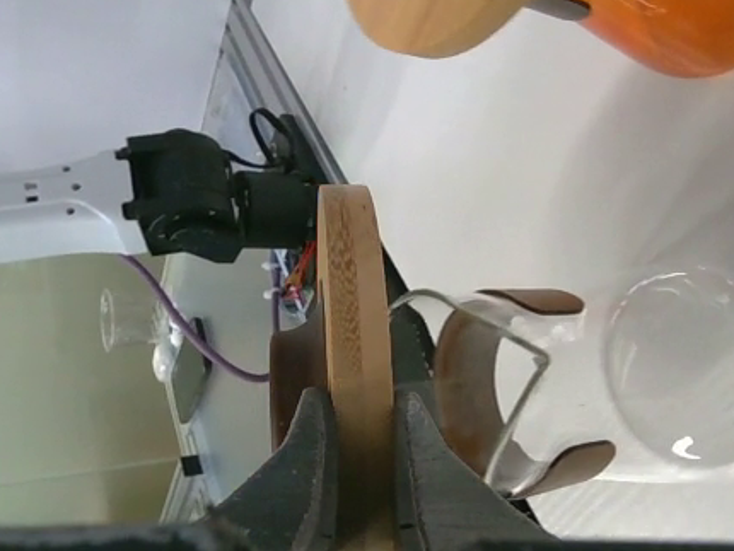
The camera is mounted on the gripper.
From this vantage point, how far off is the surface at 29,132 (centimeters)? Roughly 77.5 cm.
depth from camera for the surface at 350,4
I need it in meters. The surface at 350,4 sits about 0.235 m away.
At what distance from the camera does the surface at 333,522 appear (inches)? 2.9 in from the camera.
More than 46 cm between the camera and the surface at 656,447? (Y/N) N
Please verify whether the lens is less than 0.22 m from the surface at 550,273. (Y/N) N
